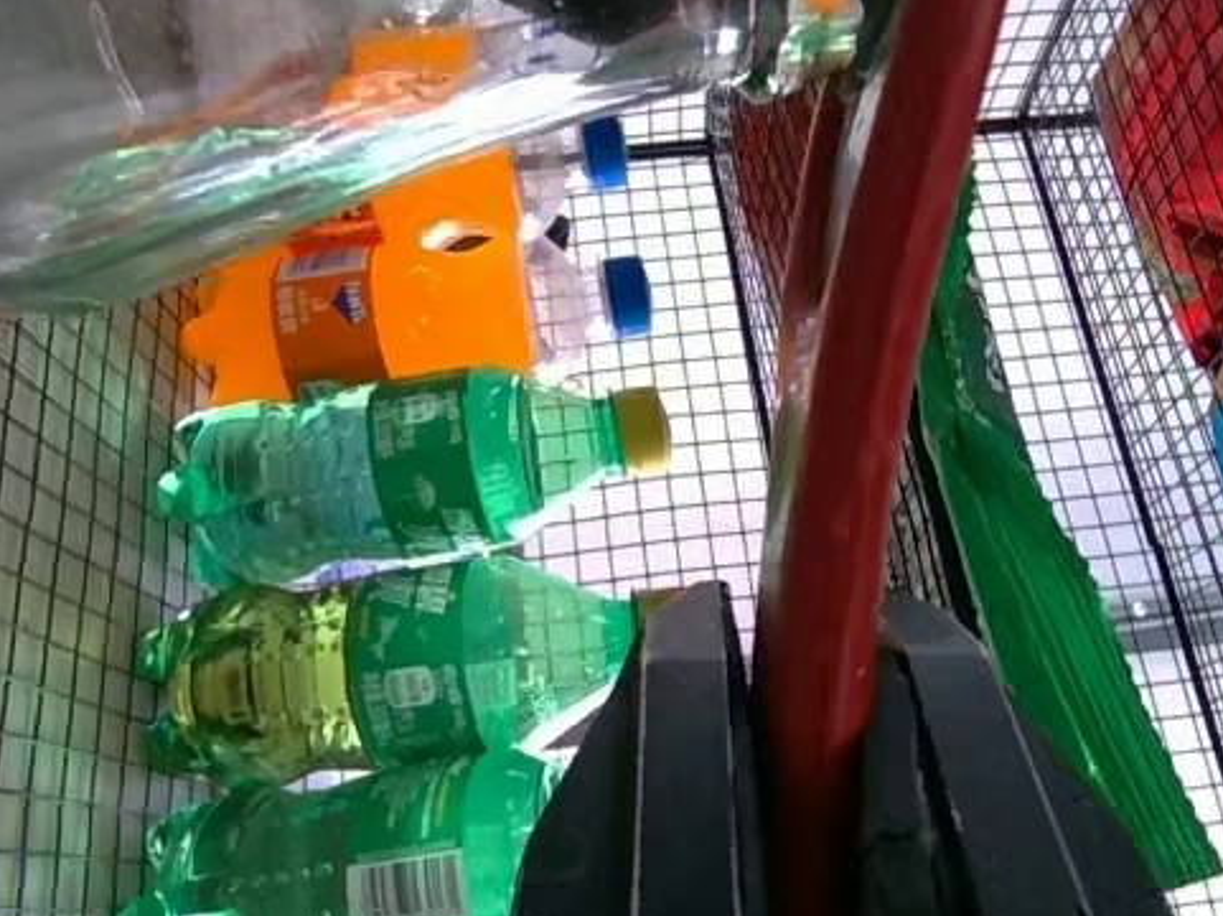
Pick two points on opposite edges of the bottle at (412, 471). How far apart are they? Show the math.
Actual span: about 16.2 cm
Opposite edges: (162, 509), (668, 433)
Span in pixels = sqrt((668 - 162)^2 + (509 - 433)^2) = 512 px
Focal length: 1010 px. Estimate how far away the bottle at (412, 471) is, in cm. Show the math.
Distance = focal length * actual span / span in pixels = 1010 * 16.2 / 512 = 32.0 cm
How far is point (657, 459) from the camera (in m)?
0.34
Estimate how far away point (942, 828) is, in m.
0.06
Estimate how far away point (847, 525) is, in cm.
6.8
